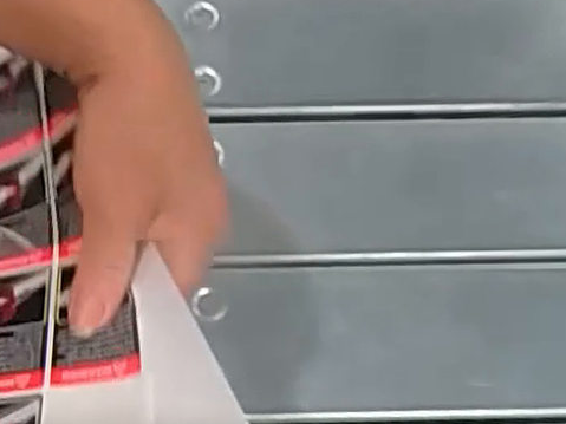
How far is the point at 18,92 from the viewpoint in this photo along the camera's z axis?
0.41 m

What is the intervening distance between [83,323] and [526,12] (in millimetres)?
431

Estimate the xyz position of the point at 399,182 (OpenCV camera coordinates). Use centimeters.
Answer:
(7.4, -1.8, 56.7)

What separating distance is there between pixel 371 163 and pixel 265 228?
8.5cm

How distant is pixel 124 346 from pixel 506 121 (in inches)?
14.35

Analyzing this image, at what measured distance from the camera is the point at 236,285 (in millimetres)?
531

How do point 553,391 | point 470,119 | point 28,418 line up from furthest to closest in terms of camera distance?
point 470,119, point 553,391, point 28,418

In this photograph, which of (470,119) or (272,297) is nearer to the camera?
(272,297)

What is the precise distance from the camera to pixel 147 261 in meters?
0.33

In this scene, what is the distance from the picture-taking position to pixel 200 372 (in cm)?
29.0

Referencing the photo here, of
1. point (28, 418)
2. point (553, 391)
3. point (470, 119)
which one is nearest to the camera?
point (28, 418)

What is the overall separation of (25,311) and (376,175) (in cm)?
29.2

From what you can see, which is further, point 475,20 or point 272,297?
point 475,20

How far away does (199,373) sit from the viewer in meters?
0.29

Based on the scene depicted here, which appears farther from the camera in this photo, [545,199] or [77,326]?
[545,199]

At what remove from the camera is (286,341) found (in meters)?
0.52

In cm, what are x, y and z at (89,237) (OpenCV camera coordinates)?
(-7.2, 0.9, 31.1)

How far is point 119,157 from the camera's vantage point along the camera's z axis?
0.31 meters

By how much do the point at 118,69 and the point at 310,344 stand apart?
0.27 metres

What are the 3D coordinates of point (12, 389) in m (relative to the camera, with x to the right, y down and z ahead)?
(-0.099, 0.065, 0.303)

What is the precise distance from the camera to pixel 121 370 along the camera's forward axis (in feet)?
1.00

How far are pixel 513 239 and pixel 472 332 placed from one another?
6.7 centimetres

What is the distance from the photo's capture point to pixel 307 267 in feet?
1.77
